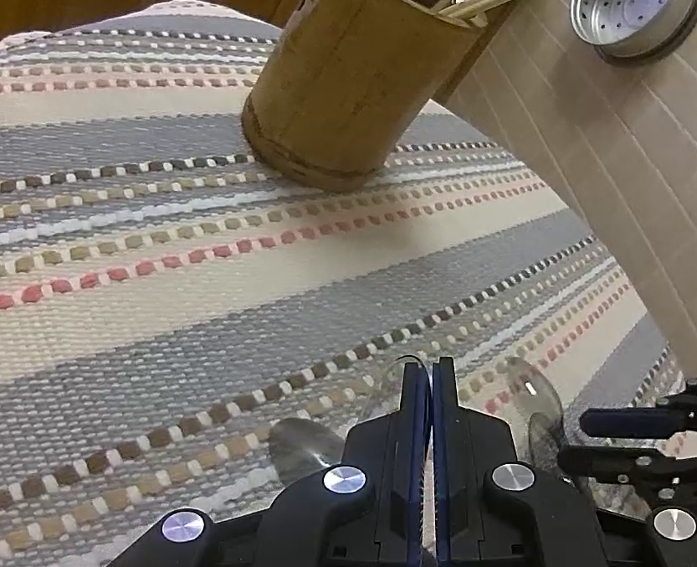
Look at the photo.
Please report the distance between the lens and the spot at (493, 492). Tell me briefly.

I'd estimate 3.0 inches.

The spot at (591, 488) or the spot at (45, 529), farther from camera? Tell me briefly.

The more distant is the spot at (591, 488).

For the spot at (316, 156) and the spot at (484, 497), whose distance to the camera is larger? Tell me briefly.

The spot at (316, 156) is farther.

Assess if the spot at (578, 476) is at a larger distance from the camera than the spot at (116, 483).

yes

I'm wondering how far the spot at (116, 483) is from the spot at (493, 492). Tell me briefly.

~5.2 inches

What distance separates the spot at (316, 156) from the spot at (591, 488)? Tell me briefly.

9.4 inches

